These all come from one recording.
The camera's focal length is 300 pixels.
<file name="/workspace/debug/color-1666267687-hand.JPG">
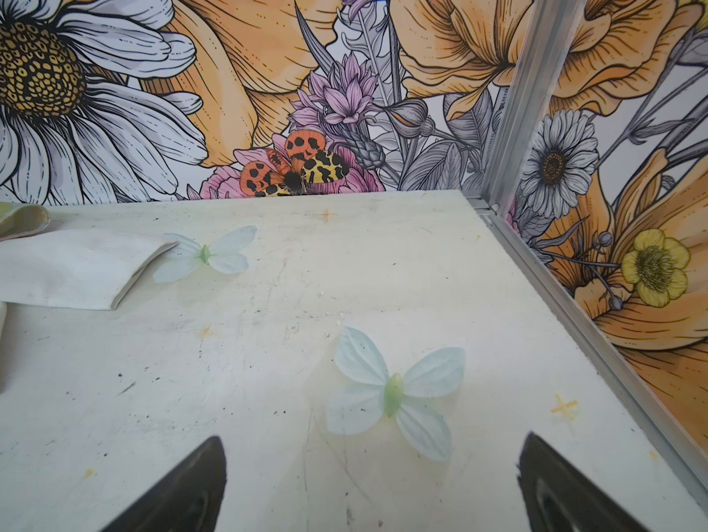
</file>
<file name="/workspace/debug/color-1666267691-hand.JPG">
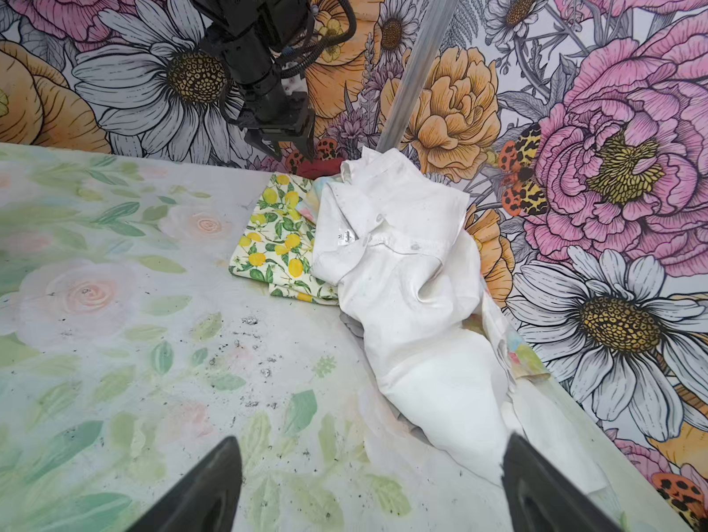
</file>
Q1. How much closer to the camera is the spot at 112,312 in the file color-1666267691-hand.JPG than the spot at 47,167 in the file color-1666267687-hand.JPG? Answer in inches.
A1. 3.0in

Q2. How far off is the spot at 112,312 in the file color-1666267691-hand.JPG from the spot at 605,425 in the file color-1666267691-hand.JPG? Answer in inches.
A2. Approx. 28.5in

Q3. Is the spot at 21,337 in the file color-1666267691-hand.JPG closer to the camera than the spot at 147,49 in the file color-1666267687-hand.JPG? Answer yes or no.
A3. Yes

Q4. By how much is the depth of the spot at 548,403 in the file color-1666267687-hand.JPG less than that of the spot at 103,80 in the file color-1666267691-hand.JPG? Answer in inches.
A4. 11.8in

